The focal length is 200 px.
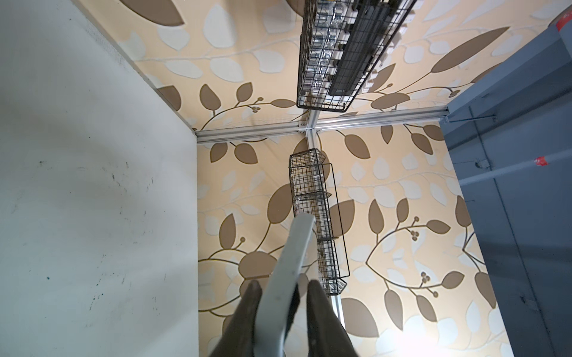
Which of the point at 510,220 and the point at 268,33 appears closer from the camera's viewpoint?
the point at 268,33

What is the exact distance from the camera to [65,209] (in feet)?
0.793

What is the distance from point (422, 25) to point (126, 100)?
2.011 feet

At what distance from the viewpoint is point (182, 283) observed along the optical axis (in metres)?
0.491

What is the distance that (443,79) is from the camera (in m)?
0.612

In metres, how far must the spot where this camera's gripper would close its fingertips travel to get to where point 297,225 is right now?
0.034

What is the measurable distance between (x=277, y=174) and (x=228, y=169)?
182 millimetres

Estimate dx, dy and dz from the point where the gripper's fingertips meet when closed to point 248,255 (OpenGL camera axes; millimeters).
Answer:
(-123, -189, -572)

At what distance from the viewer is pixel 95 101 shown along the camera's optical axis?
0.299 m

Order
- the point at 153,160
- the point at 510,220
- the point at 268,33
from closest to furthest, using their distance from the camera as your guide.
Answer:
the point at 268,33 → the point at 153,160 → the point at 510,220

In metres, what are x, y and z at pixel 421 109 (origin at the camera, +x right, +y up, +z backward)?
(0.529, 0.252, -0.771)

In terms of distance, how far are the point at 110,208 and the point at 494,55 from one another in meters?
0.941

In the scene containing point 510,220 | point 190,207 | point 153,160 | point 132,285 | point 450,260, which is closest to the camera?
point 132,285

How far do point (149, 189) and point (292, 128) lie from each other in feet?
1.619

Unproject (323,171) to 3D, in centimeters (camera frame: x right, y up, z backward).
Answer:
(13.5, 2.3, -70.4)

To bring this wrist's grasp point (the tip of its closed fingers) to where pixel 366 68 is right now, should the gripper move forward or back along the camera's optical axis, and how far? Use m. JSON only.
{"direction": "forward", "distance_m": 0.181}

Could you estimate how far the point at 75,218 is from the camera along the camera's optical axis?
0.252 meters

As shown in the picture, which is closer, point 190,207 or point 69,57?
point 69,57

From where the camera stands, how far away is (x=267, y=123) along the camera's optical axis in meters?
0.726

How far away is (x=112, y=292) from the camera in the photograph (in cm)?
29.3

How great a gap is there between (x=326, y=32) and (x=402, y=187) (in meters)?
0.657

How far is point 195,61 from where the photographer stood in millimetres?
443

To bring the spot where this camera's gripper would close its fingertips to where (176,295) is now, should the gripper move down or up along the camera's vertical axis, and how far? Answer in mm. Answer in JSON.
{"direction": "down", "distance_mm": 201}

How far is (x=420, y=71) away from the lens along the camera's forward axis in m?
0.568

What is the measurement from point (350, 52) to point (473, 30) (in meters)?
0.435

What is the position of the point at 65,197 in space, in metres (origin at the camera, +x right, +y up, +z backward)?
(-0.269, -0.021, -0.243)

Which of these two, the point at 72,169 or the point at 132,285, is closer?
the point at 72,169
